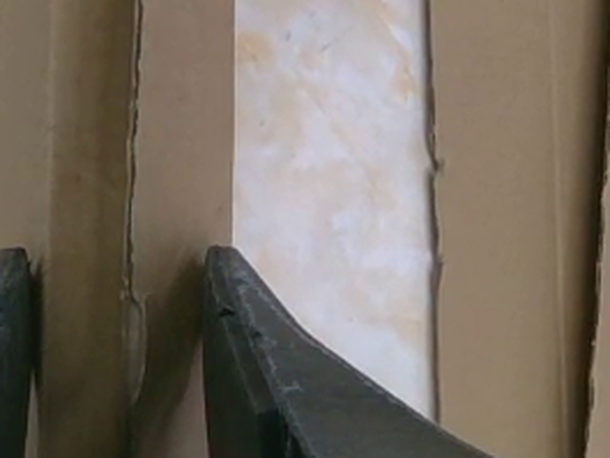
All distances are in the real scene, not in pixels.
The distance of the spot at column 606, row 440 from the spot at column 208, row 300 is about 276 mm.
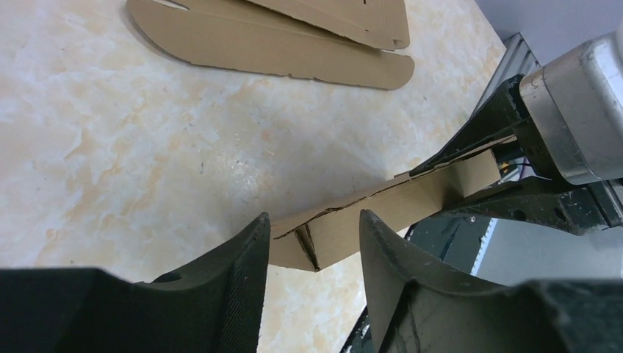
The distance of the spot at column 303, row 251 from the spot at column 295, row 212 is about 152 mm.
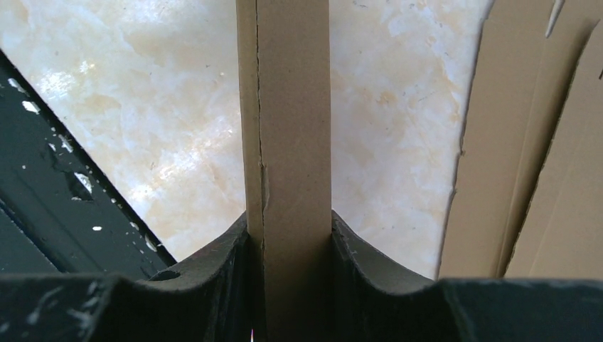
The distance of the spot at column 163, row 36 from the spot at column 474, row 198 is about 276 mm.
